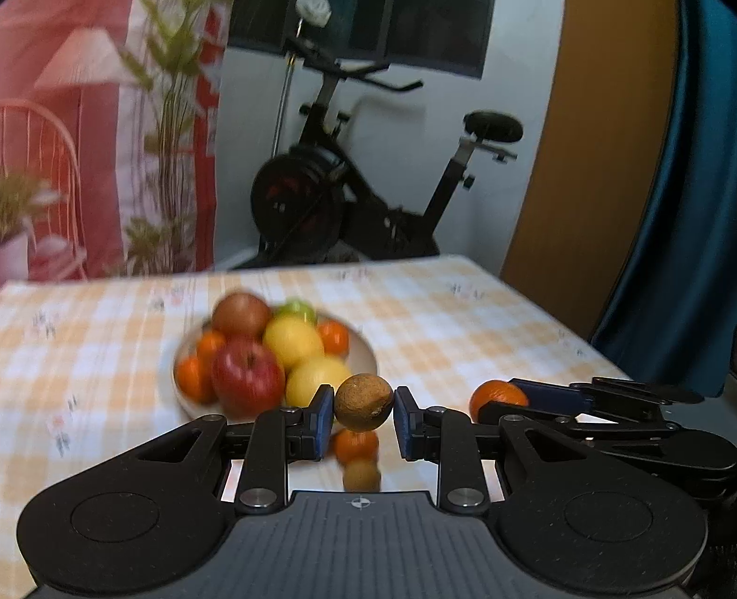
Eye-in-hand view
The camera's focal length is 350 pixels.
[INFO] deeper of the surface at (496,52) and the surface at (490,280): The surface at (496,52).
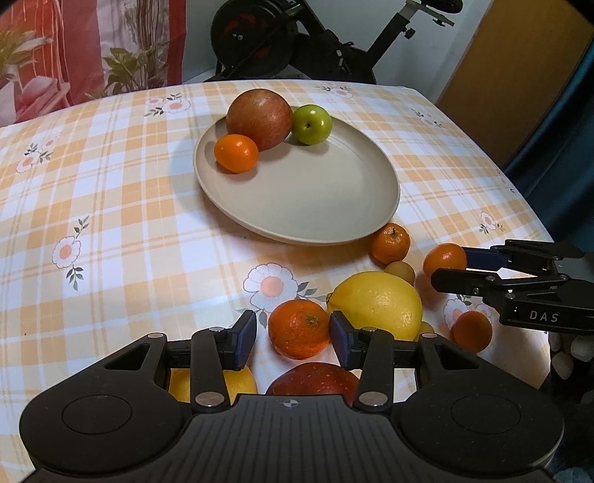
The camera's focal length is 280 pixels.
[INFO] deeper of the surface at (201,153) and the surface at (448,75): The surface at (448,75).
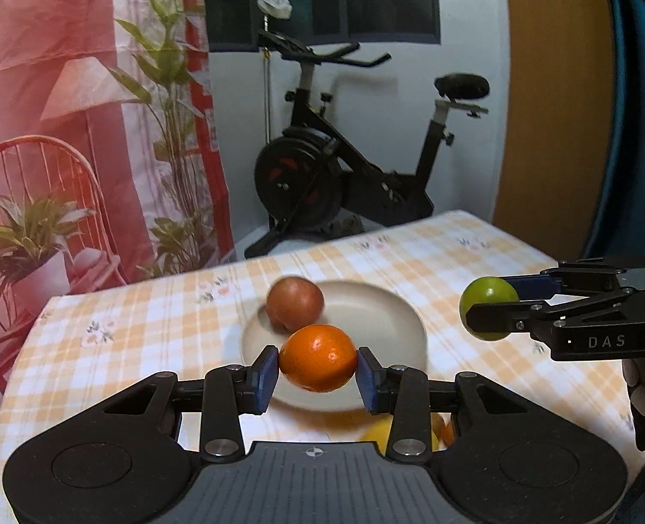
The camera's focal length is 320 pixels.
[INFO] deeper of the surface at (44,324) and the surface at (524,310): The surface at (44,324).
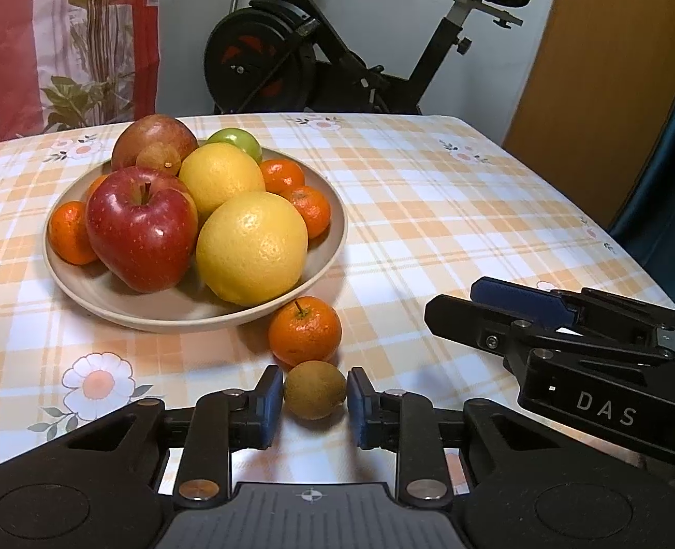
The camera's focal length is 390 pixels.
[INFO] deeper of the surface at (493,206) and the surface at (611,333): The surface at (493,206).
